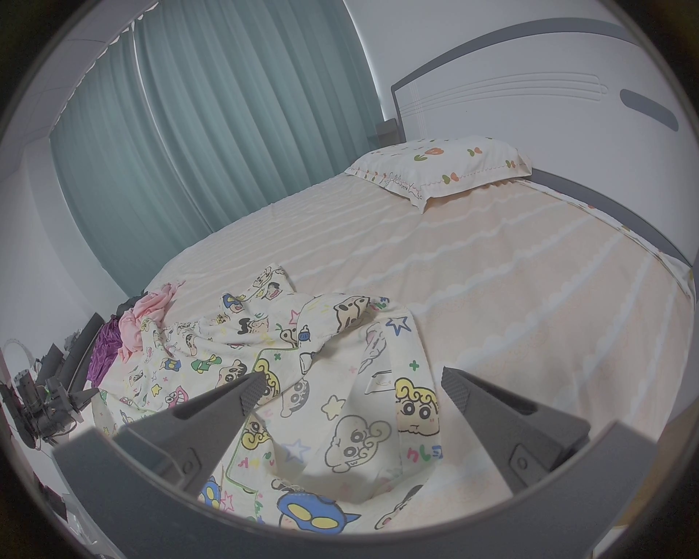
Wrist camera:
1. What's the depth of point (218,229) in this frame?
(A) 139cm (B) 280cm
(A) 139cm
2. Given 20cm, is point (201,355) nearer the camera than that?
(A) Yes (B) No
(B) No
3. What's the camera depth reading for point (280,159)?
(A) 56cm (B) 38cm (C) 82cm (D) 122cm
(D) 122cm
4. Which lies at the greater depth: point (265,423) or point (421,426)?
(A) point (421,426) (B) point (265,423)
(B) point (265,423)
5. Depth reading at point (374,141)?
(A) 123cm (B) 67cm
(A) 123cm
